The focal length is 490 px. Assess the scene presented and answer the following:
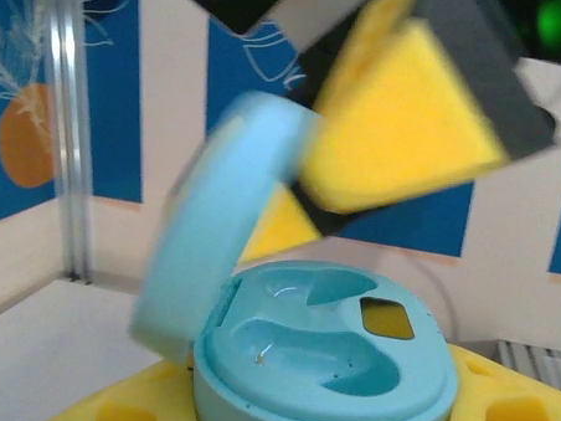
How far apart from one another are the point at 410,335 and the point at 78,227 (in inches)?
34.60

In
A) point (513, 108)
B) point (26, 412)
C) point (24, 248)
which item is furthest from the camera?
point (24, 248)

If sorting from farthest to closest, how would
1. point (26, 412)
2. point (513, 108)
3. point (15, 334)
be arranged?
point (15, 334), point (26, 412), point (513, 108)

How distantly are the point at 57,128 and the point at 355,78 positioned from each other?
2.681ft

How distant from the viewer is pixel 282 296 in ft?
0.319

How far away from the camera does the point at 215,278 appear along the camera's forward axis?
2.91 inches

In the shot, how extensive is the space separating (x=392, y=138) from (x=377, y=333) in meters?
0.038

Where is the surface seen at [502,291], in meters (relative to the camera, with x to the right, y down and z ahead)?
(0.334, 0.122, 0.713)

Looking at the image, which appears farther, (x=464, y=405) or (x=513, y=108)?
(x=513, y=108)

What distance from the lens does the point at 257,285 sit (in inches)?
3.81

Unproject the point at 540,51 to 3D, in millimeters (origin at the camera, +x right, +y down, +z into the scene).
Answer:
(129, -79, 229)

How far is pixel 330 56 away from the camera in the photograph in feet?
0.554

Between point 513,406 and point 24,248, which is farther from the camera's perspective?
point 24,248

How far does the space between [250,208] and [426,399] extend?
0.038 m

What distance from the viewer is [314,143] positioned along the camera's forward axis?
0.319ft

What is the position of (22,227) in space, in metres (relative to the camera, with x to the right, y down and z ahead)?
(-0.402, 0.027, 0.795)

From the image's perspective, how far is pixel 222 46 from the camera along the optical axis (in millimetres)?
731

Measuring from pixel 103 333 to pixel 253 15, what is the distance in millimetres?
634

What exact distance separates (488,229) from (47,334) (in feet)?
2.098

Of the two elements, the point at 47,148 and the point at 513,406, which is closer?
the point at 513,406

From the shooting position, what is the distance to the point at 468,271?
28.28 inches

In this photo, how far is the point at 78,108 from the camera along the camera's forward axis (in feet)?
2.686

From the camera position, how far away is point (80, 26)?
0.782m
